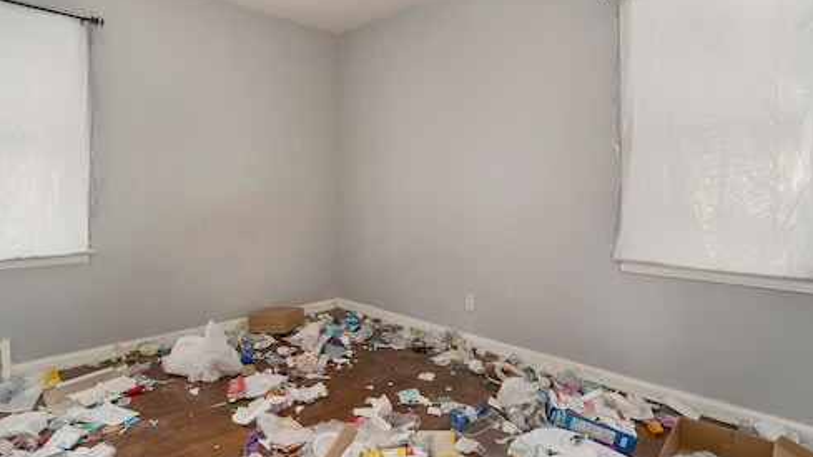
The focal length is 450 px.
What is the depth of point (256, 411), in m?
2.346
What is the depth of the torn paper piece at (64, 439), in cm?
204.1
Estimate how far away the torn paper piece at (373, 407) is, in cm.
235.7
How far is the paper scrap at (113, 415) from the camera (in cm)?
227.6
